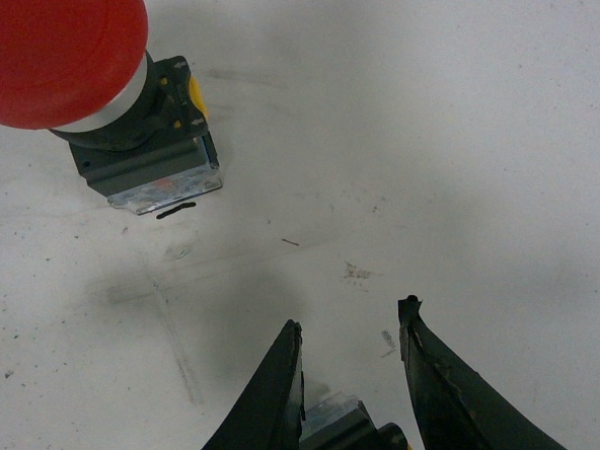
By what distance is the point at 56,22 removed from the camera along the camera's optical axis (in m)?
0.075

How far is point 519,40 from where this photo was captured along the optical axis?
0.529ft

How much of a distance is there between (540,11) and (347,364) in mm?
160

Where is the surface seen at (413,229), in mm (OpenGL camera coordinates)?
(41, -2, -145)

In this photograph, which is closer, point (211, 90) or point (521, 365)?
point (521, 365)

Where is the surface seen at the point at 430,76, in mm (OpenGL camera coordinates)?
(51, 58, -158)

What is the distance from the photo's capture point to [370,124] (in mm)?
153

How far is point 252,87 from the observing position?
15.6 cm

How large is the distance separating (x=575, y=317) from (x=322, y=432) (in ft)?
0.324

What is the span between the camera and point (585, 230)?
0.477 ft

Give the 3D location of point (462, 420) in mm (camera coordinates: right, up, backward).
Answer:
(28, -34, -69)

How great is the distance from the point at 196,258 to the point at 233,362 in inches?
1.50

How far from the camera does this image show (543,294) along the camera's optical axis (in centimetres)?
14.1

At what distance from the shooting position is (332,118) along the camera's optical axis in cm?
15.4

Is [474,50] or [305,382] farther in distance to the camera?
[474,50]

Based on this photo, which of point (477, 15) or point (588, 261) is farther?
point (477, 15)

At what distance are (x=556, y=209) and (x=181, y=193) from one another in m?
0.135

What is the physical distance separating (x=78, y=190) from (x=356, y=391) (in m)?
0.123

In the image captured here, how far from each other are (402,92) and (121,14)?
0.108m

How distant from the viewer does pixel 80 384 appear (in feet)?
0.441

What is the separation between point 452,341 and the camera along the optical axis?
13.7cm
